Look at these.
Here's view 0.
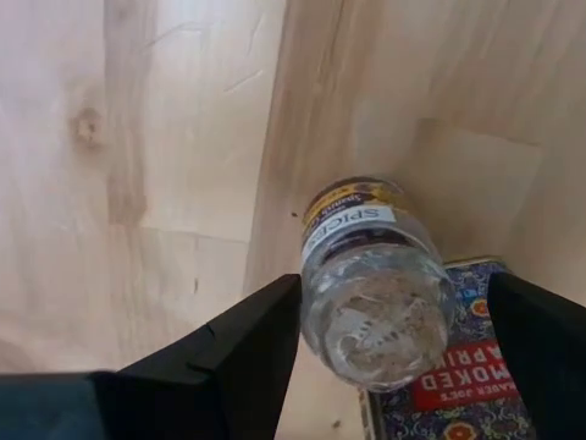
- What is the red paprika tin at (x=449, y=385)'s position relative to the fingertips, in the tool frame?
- It needs 17mm right, 25mm down and 8mm back.
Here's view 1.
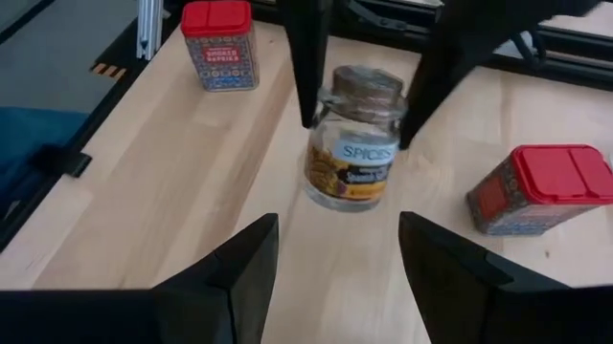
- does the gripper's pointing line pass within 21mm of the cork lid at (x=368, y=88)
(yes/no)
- no
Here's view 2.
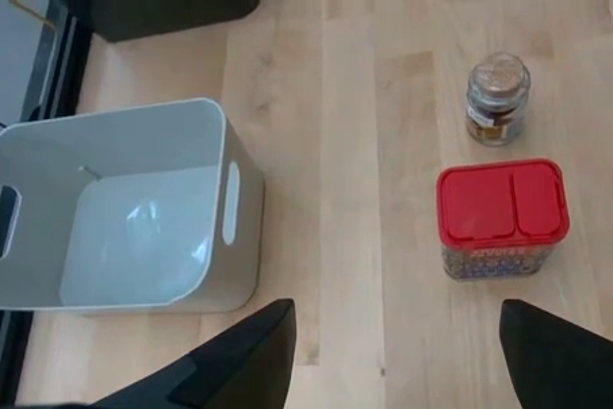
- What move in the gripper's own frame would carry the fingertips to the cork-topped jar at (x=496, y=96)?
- Move 77mm right, 51mm up and 197mm forward.
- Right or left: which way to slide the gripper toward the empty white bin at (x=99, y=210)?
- Easy: left.
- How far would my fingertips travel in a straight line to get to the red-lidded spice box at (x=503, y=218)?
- 138mm.
